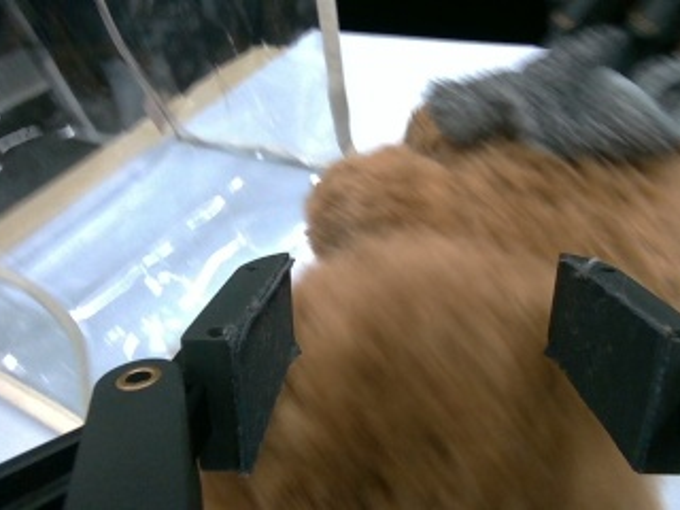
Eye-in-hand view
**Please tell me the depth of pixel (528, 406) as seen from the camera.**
9.7 centimeters

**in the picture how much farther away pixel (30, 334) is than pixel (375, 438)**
20.3 centimeters

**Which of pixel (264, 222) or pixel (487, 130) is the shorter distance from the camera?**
Pixel (487, 130)

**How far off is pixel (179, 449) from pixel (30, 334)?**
30.6 centimeters

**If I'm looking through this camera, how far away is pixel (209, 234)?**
34.0 centimeters

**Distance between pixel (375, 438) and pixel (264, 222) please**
25.6 centimeters

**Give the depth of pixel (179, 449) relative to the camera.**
5.2 centimeters

